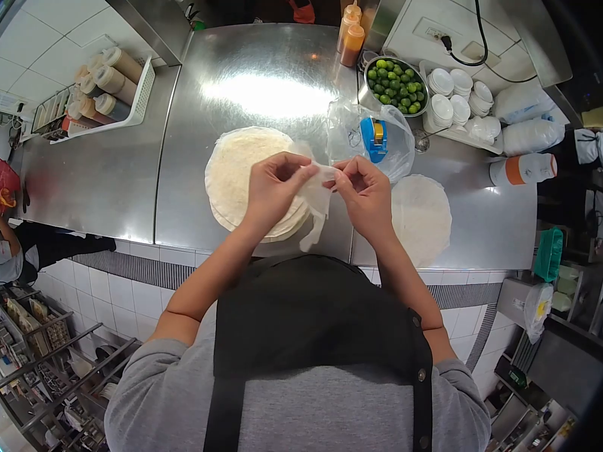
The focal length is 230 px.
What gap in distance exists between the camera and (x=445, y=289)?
1.665m

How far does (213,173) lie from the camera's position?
0.536m

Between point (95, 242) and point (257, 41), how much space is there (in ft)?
6.265

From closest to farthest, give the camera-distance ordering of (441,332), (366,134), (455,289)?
(441,332) → (366,134) → (455,289)

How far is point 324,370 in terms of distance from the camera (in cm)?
18.6

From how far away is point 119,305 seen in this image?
1509 mm

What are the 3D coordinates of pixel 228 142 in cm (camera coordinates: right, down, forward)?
(-17.9, -20.8, 53.1)

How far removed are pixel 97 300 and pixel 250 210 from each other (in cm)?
238.4

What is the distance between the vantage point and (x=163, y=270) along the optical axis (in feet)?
4.828

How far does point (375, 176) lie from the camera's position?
0.295 meters

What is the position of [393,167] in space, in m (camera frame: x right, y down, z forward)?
(0.235, -0.147, 0.542)

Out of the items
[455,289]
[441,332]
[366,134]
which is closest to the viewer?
[441,332]

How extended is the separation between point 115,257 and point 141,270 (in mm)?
326

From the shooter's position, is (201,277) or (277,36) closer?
(201,277)

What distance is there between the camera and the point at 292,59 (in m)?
0.560

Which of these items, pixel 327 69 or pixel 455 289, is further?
pixel 455 289

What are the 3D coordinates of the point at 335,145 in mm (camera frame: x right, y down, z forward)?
(84, -196, 538)

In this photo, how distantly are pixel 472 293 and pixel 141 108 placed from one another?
2.495 metres

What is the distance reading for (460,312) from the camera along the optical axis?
5.303 ft

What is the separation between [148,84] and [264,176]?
60.2 centimetres

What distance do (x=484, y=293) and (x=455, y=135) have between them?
6.100 ft

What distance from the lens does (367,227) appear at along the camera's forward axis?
0.309 m
